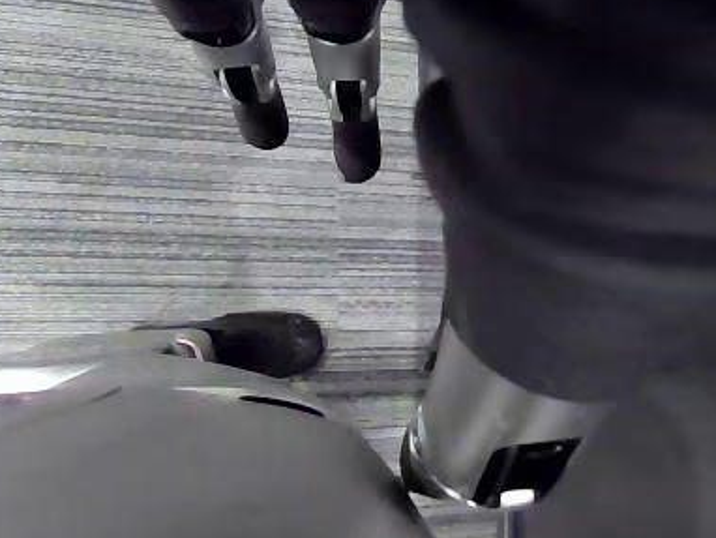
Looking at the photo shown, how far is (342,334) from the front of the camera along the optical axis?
0.599m

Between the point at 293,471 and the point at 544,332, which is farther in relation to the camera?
the point at 293,471

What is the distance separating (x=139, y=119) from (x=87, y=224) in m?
0.111

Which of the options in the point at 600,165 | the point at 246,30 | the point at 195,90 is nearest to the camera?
the point at 600,165

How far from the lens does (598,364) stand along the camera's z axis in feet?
0.235

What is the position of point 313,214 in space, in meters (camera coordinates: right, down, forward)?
(-0.044, -0.055, 0.593)

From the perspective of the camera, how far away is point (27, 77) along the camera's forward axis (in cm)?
56.5

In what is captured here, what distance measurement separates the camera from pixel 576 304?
0.064 metres

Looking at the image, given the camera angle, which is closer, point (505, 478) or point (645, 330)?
point (645, 330)

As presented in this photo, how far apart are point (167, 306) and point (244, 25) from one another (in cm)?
48.3

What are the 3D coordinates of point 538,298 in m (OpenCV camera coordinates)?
(0.021, 0.004, 0.066)

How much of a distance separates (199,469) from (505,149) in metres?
0.062

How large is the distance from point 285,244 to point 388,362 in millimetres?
163

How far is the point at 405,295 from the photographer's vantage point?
605 mm

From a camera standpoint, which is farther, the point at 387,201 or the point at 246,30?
the point at 387,201

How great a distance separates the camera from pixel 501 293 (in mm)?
69

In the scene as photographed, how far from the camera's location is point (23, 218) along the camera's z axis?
22.38 inches

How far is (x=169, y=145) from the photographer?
57.8 centimetres

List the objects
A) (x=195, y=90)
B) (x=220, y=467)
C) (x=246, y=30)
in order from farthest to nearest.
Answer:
(x=195, y=90)
(x=246, y=30)
(x=220, y=467)

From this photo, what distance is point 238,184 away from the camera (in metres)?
0.585

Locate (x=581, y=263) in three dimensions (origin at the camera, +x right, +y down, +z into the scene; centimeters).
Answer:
(2.4, 0.0, 6.0)

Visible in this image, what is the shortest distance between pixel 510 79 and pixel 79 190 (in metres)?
0.588
